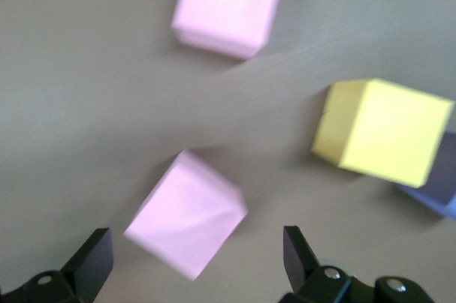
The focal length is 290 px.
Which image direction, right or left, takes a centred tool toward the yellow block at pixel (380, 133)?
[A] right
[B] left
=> A
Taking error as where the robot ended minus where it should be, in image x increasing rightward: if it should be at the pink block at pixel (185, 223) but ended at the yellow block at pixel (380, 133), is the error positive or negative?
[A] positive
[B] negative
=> A
